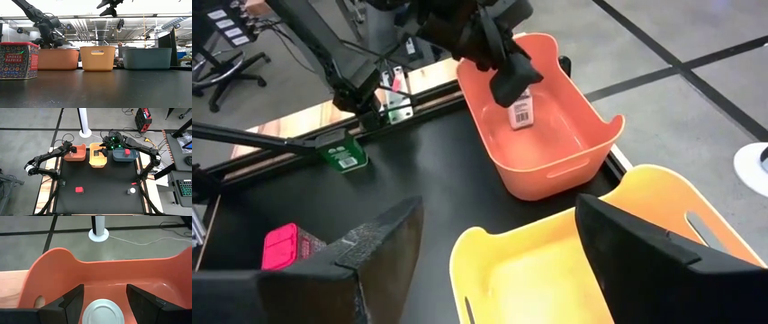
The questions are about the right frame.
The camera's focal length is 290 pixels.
1. State whether the yellow bin at (660,208) appears left or right of the gripper.
A) right B) left
A) right
2. Tell me the distance from the camera to the yellow bin at (660,208).
A) 1370mm B) 355mm C) 697mm
B) 355mm
